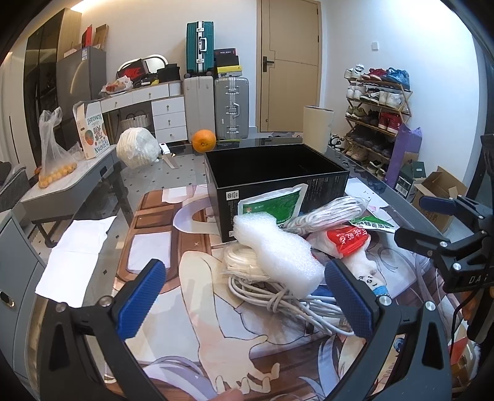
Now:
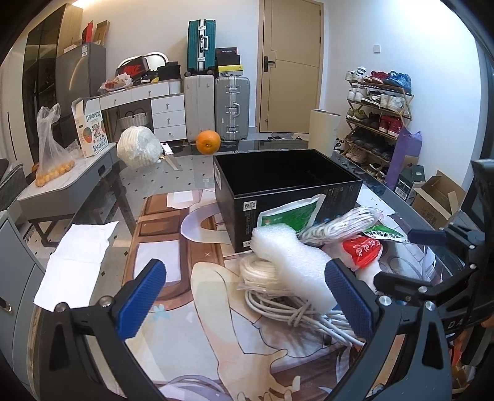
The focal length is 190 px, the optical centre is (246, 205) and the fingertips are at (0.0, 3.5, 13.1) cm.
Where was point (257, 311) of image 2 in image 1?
[238, 296]
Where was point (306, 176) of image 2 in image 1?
[297, 170]
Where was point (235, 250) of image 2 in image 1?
[222, 239]
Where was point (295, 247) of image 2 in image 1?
[273, 233]
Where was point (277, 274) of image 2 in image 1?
[257, 260]
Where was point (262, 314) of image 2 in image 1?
[243, 299]
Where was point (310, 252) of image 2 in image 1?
[288, 237]
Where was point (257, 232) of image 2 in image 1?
[237, 219]
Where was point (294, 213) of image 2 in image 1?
[276, 203]
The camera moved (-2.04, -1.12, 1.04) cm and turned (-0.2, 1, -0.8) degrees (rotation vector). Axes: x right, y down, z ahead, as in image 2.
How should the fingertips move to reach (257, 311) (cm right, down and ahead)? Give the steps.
In image 1: (238, 296)
Lens distortion: large, but it has little effect on this depth
Without the rotation = (238, 296) rotated by (0.2, -1, 0.8) degrees = (233, 295)
Shift in x = 233 - 257 = -24 px
Pixels from centre = 233 - 246 = -13 px
Depth = (focal length × move right - pixels from centre × move ahead) / shift = (190 × (-2.04) - (-13) × 1.04) / (-24) = (-387.6 - (-13.52)) / (-24) = -374.08 / (-24) = 15.6 cm
Right of the camera ≈ 1.0 cm
Down from the camera ≈ 9.8 cm
From the fingertips = (right, down, depth) - fingertips = (1.0, 9.8, 15.6) - (0.0, 3.5, 13.1) = (1.0, 6.3, 2.5) cm
Would closing now pinch that exact spot? no
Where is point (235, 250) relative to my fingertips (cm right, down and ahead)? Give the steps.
In image 1: (222, 239)
Lens distortion: small
Without the rotation = (222, 239) rotated by (0.2, -1, 0.8) degrees = (218, 238)
Shift in x = 218 - 235 = -17 px
Pixels from centre = 218 - 246 = -28 px
Depth = (focal length × move right - pixels from centre × move ahead) / shift = (190 × (-2.04) - (-28) × 1.04) / (-17) = (-387.6 - (-29.12)) / (-17) = -358.48 / (-17) = 21.1 cm
Right of the camera = (x - centre x) × depth / focal length = (235 - 246) × 21.1 / 190 = -1.2 cm
Down from the camera = (y - centre y) × depth / focal length = (250 - 205) × 21.1 / 190 = 5.0 cm
From the fingertips = (right, down, depth) - fingertips = (-1.2, 5.0, 21.1) - (0.0, 3.5, 13.1) = (-1.2, 1.5, 8.0) cm
Would closing now pinch that exact spot? no
